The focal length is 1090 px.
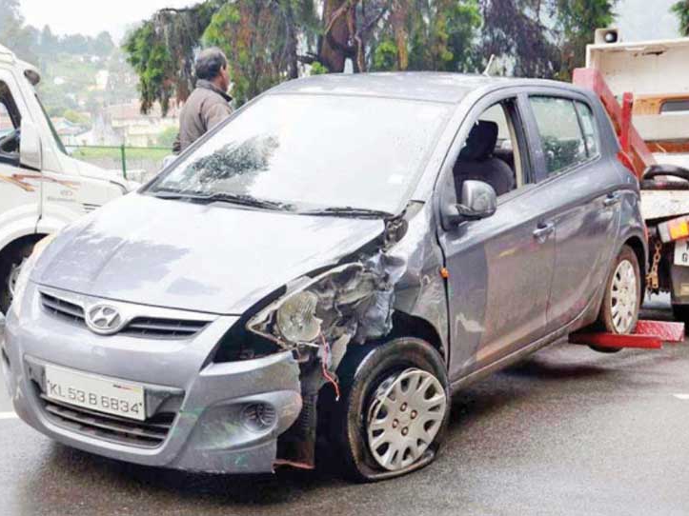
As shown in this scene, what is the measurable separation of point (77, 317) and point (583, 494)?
2.21 metres

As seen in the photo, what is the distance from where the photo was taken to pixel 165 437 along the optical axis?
410 centimetres

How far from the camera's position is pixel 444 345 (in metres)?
4.93

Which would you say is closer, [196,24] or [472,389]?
[472,389]

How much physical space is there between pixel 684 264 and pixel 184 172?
4.05 meters

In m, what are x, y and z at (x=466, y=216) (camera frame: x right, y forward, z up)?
(0.56, 4.96, 0.19)

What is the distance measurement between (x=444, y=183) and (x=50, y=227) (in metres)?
4.14

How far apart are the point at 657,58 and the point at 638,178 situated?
4.21 m

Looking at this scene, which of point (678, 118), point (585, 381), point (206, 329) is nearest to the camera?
point (206, 329)

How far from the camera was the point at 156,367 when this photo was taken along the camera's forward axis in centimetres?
402

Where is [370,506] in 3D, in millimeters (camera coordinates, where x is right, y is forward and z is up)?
(103, 4356, -997)

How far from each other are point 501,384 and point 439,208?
6.48ft

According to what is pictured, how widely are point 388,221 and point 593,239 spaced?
189 centimetres

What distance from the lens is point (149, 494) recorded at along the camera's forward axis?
14.6 ft

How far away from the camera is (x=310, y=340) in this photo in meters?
4.23

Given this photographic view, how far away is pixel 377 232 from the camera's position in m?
4.64

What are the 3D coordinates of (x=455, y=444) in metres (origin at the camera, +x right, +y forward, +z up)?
(0.54, 5.28, -0.90)

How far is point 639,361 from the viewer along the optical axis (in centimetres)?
736

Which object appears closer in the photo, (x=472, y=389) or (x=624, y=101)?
(x=472, y=389)

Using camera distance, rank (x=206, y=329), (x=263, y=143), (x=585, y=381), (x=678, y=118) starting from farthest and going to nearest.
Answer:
(x=678, y=118), (x=585, y=381), (x=263, y=143), (x=206, y=329)

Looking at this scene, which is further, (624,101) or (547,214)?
(624,101)

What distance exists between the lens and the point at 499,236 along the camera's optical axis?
207 inches

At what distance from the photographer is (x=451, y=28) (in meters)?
22.0
